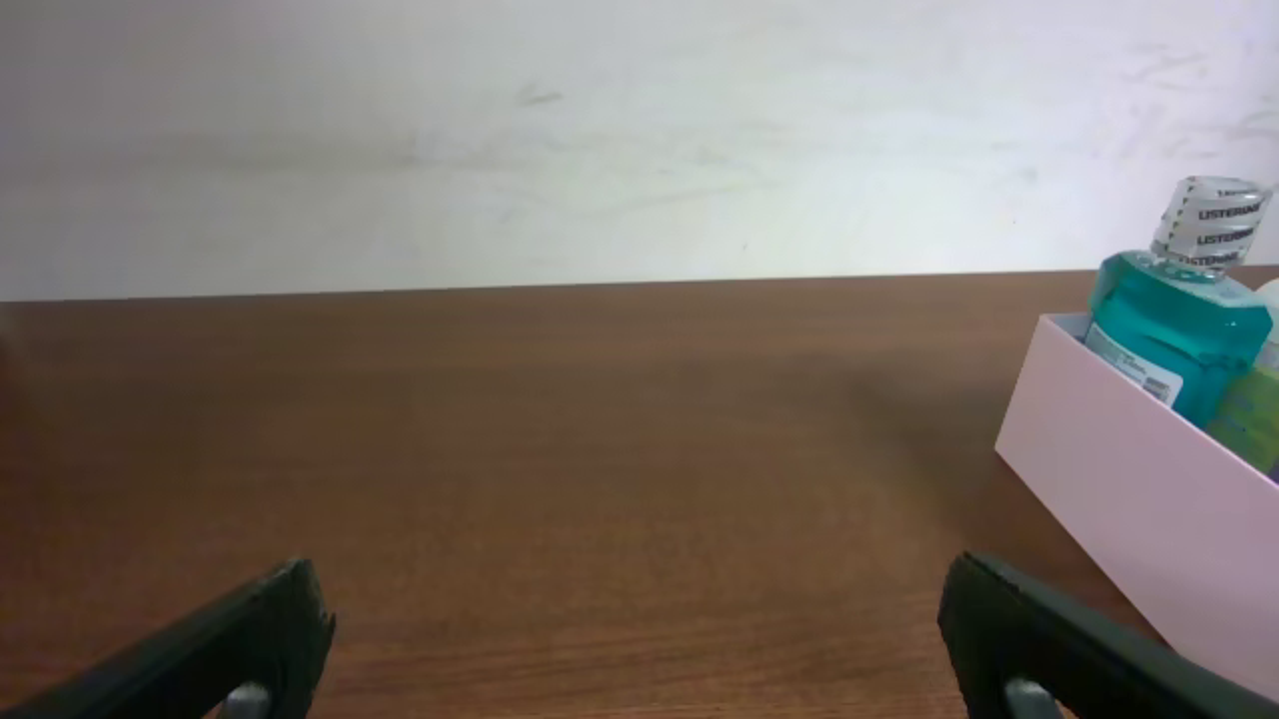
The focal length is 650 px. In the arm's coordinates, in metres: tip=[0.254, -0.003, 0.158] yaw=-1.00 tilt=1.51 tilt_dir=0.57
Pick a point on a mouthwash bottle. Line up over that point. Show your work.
Mouthwash bottle: at (1180, 300)
Spot straight below the gripper: below the image
Gap right in the image: about 0.237 m
Gap up in the image: about 0.194 m
Image right, in the arm's axes = (cos(yaw), sin(yaw)) = (cos(-1.00), sin(-1.00)) = (0.540, -0.841)
Image up, in the arm's axes = (-sin(yaw), cos(yaw)) = (0.841, 0.540)
Move = gap right * image right + gap up * image up = 0.237 * (0.540, -0.841) + 0.194 * (0.841, 0.540) = (0.291, -0.095) m
New position = tip + move = (0.254, -0.003) + (0.291, -0.095) = (0.545, -0.098) m
Length of the move = sqrt(0.291^2 + (-0.095)^2) = 0.306 m
Lined up already (within 0.02 m)? 0.306 >= 0.02, so no
